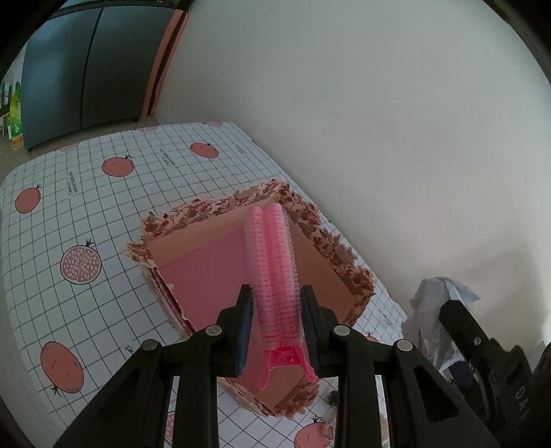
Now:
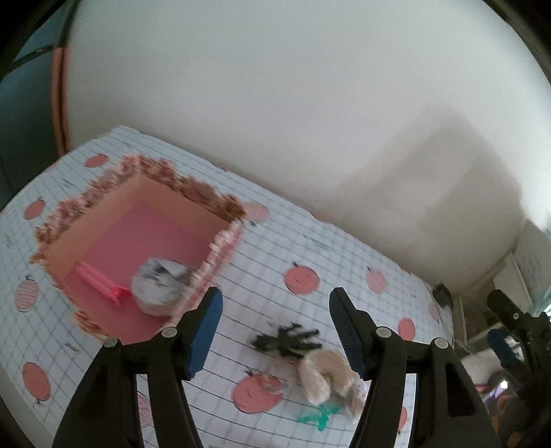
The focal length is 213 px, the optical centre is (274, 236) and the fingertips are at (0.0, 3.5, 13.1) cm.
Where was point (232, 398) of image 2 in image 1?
[294, 438]
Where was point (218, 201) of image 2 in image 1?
[351, 268]
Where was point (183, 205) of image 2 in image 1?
[310, 254]
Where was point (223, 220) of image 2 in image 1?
[345, 286]
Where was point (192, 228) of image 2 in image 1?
[312, 278]
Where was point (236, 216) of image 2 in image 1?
[363, 291]
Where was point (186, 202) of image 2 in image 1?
[315, 253]
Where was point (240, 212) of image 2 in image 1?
[368, 289]
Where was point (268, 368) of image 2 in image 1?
[331, 420]
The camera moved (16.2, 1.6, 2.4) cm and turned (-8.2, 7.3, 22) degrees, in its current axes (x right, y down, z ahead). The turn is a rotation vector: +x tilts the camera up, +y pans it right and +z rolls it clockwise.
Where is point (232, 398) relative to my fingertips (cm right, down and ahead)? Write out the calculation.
Same point in image 1: (294, 438)
Lens distortion: too large to triangulate
Depth: about 22.2 cm
Right of the camera: about -5.7 cm
Down from the camera: about 22.0 cm
From the fingertips = (right, down, depth) - fingertips = (-5.7, 22.0, 22.2) - (0.0, 3.5, 13.1) = (-5.7, 18.5, 9.1) cm
Would closing now pinch that exact spot? no
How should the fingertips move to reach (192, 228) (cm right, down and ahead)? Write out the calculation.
Same point in image 1: (312, 278)
Lens distortion: small
Without the rotation = (312, 278) rotated by (8.2, -7.3, -22) degrees = (292, 236)
Parallax in x = 292 - 192 = 100 px
Pixels from centre = 292 - 274 = 18 px
Depth = (focal length * move right - pixels from centre * move ahead) / parallax = (213 * 16.2 - 18 * 2.4) / 100 = (3450.6 - 43.2) / 100 = 3407.4 / 100 = 34.1 cm
Right of the camera: about -13.8 cm
Down from the camera: about -1.3 cm
From the fingertips = (right, down, depth) - fingertips = (-13.8, -1.3, 34.1) - (0.0, 3.5, 13.1) = (-13.8, -4.8, 21.0) cm
Would closing now pinch that exact spot? no
